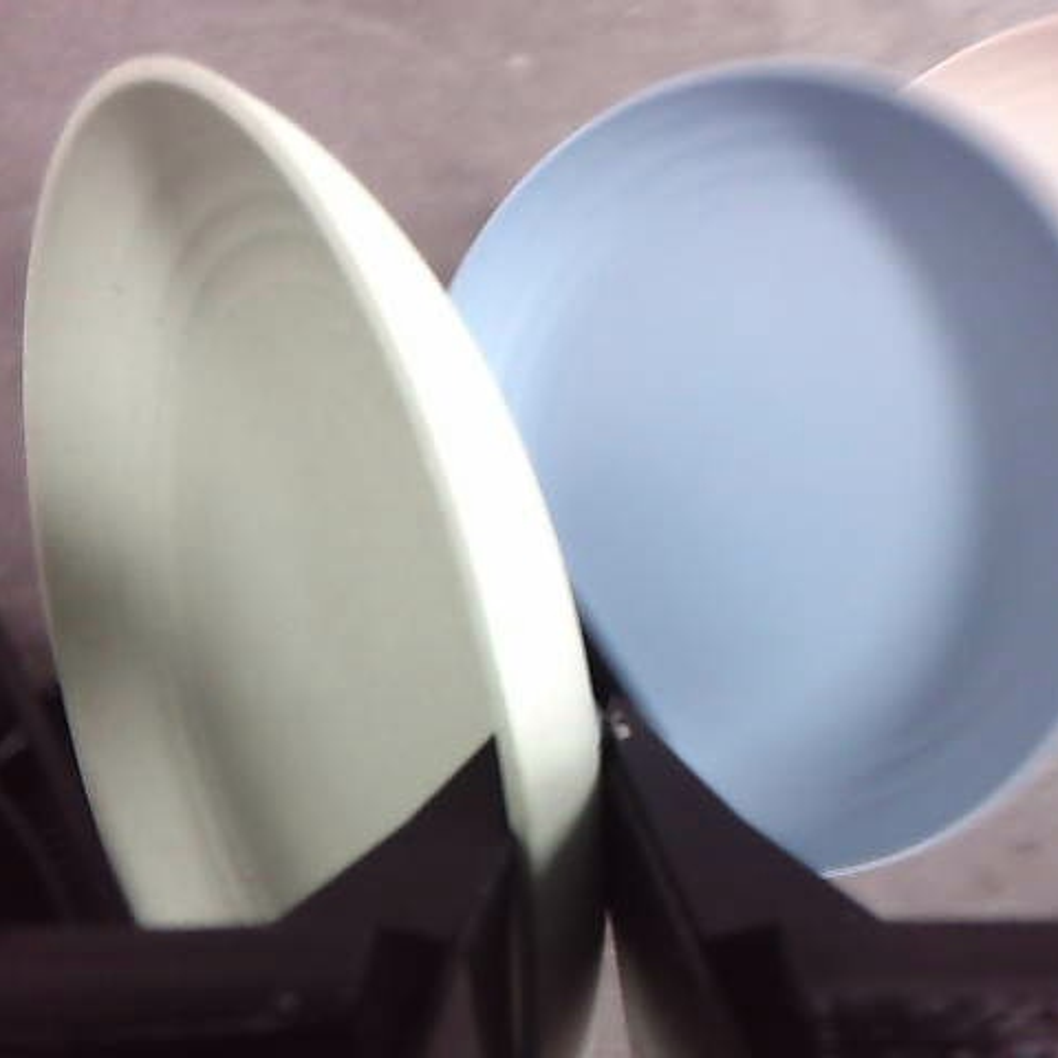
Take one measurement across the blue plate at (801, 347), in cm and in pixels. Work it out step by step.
Actual size: about 17.9 cm
Edges: (687, 78), (982, 802)
Apparent size = sqrt((982 - 687)^2 + (802 - 78)^2) = 782 px
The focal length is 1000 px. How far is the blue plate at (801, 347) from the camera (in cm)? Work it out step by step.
Distance = focal length * actual size / apparent size = 1000 * 17.9 / 782 = 22.9 cm
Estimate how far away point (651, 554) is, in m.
0.28
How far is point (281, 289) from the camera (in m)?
0.17
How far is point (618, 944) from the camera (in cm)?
11.1
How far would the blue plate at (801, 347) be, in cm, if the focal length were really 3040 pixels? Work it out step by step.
Distance = focal length * actual size / apparent size = 3040 * 17.9 / 782 = 69.6 cm
